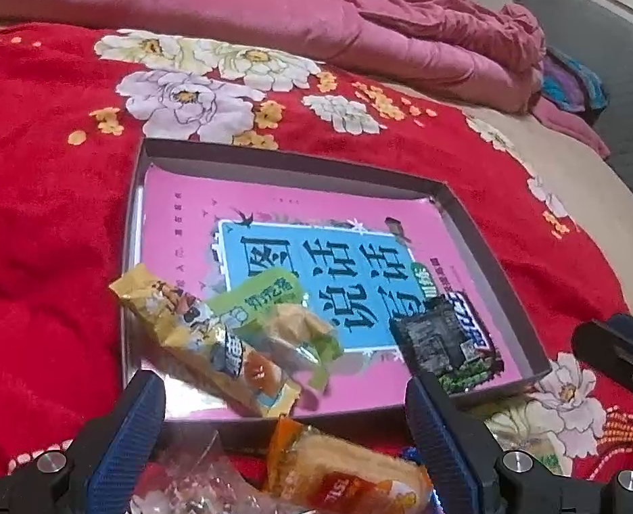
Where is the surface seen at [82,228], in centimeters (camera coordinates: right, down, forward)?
(-15.7, -2.0, 25.0)

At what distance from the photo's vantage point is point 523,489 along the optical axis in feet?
0.21

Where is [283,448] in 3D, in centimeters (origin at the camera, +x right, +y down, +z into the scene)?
(-1.4, 8.8, 17.8)

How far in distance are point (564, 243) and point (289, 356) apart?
17.41 inches

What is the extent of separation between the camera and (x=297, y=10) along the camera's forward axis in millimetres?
635

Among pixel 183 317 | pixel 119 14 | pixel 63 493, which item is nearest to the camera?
pixel 63 493

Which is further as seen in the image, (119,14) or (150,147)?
(119,14)

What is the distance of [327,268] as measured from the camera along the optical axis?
31.6 centimetres

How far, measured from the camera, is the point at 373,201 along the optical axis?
0.40 metres

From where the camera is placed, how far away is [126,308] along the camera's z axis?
7.95 inches

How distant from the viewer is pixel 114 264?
24.3cm

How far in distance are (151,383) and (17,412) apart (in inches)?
4.46

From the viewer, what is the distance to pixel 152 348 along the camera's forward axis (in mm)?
219

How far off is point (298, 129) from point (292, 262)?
0.19 meters

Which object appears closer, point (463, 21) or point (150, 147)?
point (150, 147)

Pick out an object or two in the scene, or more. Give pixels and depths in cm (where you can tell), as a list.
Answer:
- green-wrapped snack [278,312]: 23.8 cm
- clear candy bag [212,508]
- yellow snack bar [203,339]: 20.6 cm
- orange cake packet [347,488]: 17.9 cm

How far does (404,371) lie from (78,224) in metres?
0.24

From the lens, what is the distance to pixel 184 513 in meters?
0.14
